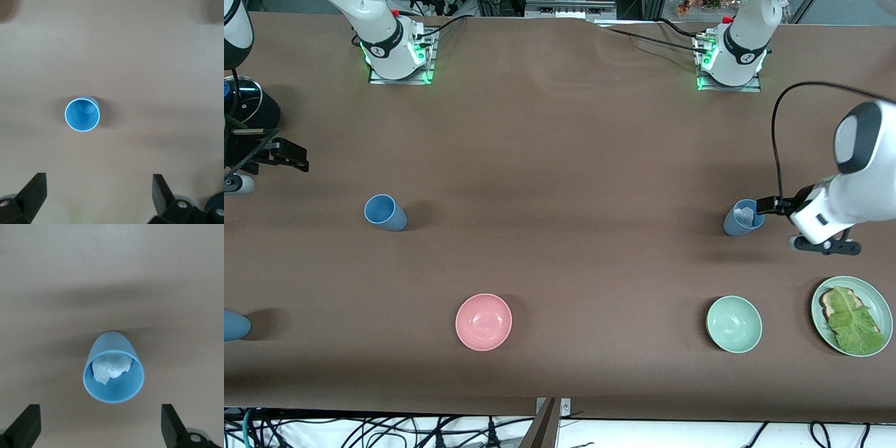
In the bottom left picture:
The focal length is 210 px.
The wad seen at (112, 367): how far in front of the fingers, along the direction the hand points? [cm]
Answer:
15.1 centimetres.
